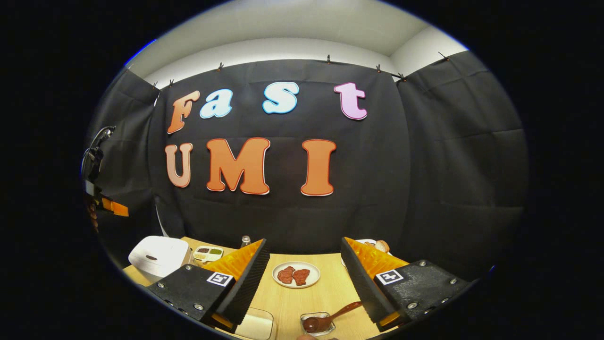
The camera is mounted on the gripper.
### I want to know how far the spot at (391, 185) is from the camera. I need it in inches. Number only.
30.0

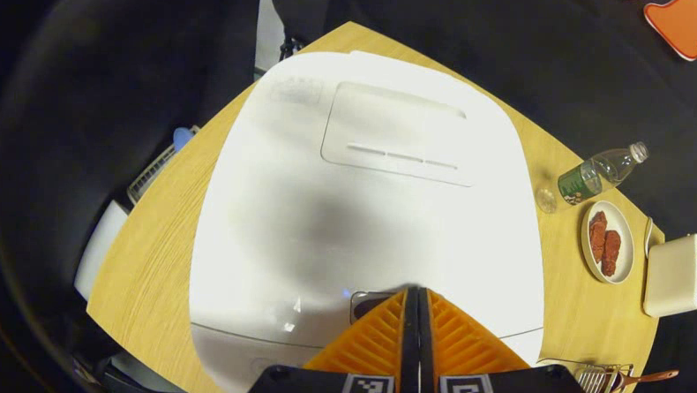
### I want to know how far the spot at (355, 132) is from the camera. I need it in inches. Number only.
7.9

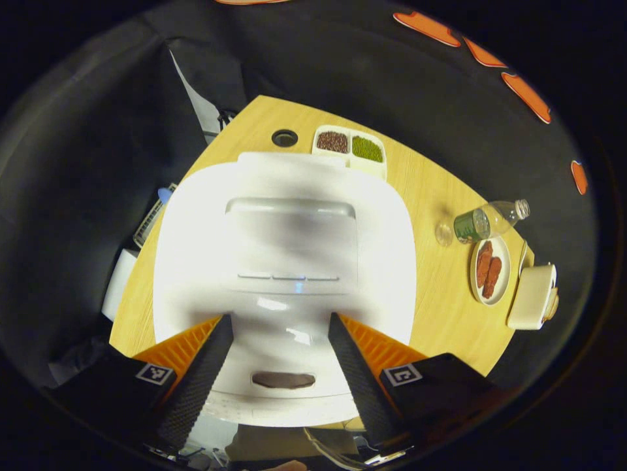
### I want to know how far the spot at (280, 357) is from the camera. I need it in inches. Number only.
5.8

